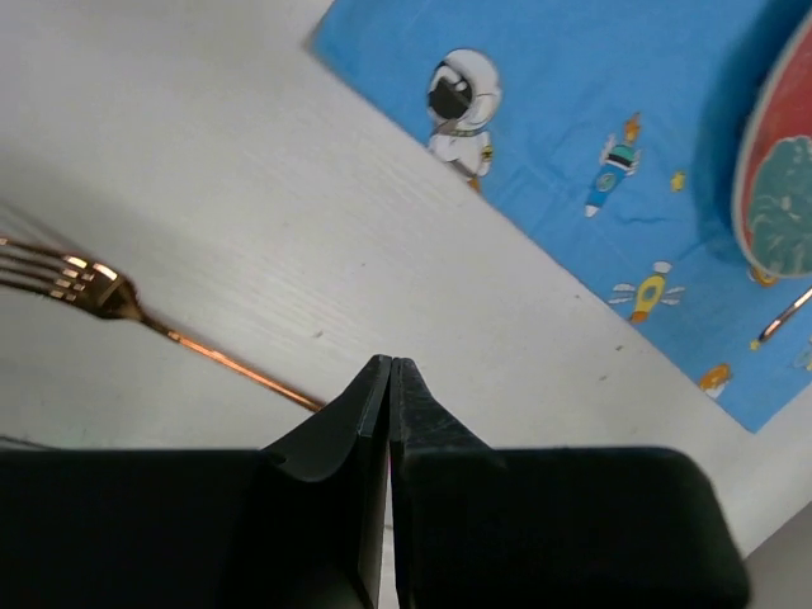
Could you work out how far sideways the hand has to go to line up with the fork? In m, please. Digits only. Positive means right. -0.131
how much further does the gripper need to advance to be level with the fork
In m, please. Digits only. 0.057
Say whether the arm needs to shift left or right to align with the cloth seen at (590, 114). right
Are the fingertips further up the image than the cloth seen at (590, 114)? no
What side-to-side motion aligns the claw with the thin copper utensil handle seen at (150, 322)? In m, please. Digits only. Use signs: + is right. -0.111
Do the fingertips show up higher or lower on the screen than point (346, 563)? higher
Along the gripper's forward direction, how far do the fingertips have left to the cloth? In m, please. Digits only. 0.150
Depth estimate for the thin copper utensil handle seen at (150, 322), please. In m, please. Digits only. 0.224
